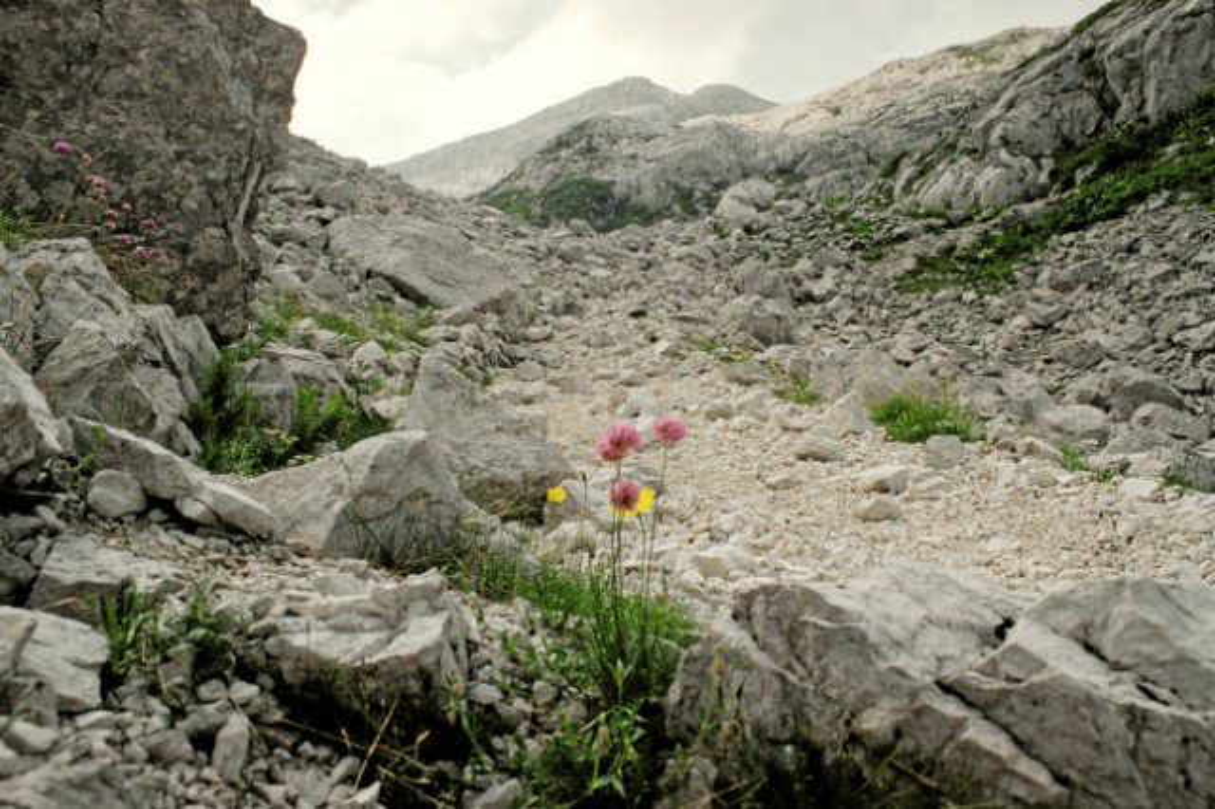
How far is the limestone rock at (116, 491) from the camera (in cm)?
378.5
